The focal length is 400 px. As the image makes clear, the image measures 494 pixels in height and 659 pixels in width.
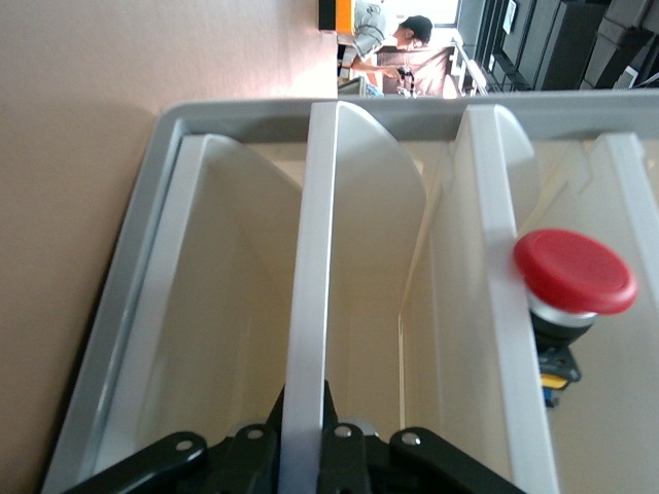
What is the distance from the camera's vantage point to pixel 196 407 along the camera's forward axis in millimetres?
181

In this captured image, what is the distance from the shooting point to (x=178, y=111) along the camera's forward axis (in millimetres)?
194

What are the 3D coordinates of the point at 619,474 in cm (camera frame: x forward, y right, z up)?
(15.1, 10.9, -8.5)

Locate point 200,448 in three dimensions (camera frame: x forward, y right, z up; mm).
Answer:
(109, -37, -54)

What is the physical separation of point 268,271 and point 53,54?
175 millimetres

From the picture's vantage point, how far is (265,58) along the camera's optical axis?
0.400m

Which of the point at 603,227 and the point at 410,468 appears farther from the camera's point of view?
the point at 603,227

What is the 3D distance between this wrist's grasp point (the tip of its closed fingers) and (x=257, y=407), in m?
0.113

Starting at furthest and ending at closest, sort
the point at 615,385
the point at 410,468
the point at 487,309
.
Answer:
the point at 615,385 > the point at 487,309 > the point at 410,468

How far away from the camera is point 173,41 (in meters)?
0.211

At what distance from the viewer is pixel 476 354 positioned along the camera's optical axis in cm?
14.3

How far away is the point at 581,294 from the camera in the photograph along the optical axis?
0.123 m

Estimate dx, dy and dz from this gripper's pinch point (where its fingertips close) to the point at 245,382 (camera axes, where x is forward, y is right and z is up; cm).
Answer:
(7.6, -4.2, -1.7)

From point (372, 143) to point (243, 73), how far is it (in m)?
0.202

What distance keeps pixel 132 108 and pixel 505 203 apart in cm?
16.3

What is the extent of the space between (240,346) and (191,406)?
0.196 feet

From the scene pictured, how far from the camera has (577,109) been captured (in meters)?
0.185

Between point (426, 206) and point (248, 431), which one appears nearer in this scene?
point (248, 431)

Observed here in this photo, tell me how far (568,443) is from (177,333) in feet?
0.568

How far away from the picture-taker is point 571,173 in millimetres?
201

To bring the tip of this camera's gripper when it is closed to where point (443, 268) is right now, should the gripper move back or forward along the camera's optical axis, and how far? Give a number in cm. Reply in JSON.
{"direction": "forward", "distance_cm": 3.0}

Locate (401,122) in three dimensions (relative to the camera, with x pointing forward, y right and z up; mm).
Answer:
(187, 32, 60)

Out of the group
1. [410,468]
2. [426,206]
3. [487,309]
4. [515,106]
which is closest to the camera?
[410,468]

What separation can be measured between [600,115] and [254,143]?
167 mm

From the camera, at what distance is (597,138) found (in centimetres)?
19.0

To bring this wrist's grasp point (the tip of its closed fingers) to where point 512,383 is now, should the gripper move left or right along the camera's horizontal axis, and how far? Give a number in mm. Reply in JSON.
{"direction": "right", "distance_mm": 65}

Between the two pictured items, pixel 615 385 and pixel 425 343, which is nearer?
pixel 615 385
